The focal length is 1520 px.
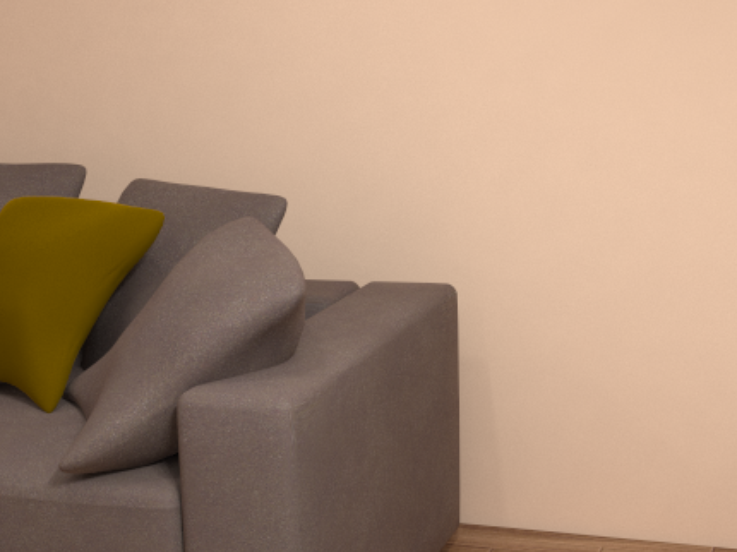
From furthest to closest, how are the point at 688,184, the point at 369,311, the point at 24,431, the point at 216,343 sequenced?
the point at 688,184 → the point at 369,311 → the point at 24,431 → the point at 216,343

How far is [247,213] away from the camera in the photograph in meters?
3.74

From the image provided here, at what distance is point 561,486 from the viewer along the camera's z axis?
14.3ft

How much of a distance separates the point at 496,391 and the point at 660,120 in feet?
2.85

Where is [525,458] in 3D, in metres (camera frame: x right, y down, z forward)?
(0.44, 0.52, 4.36)

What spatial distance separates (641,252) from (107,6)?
171 cm

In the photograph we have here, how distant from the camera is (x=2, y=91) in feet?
15.4

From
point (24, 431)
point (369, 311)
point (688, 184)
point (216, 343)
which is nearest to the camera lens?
point (216, 343)

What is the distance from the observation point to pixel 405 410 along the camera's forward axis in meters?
3.68

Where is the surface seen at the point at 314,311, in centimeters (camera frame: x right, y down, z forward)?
(-14, 9, 399)

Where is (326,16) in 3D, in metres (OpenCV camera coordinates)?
(-0.12, -0.72, 4.31)

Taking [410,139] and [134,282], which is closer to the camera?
[134,282]

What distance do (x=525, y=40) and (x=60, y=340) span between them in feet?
4.87

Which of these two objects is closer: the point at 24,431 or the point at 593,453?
the point at 24,431

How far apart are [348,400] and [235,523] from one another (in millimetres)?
401

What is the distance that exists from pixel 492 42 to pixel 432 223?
52cm

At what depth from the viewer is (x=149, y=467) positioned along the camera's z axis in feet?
10.6

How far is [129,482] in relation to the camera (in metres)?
3.15

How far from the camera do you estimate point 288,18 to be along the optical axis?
435 centimetres

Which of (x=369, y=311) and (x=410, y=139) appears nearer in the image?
(x=369, y=311)

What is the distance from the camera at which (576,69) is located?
4.13 metres

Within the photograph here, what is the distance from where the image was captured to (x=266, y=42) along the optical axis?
14.4 ft

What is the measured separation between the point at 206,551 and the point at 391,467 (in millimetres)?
649
